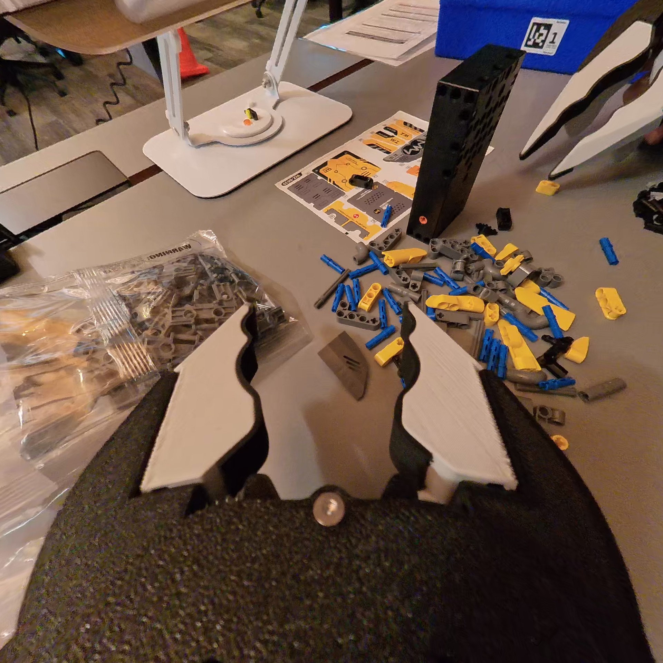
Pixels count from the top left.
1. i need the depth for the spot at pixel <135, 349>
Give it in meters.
0.147 m
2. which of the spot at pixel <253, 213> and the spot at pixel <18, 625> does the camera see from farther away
the spot at pixel <253, 213>
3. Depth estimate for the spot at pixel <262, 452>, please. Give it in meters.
0.074 m
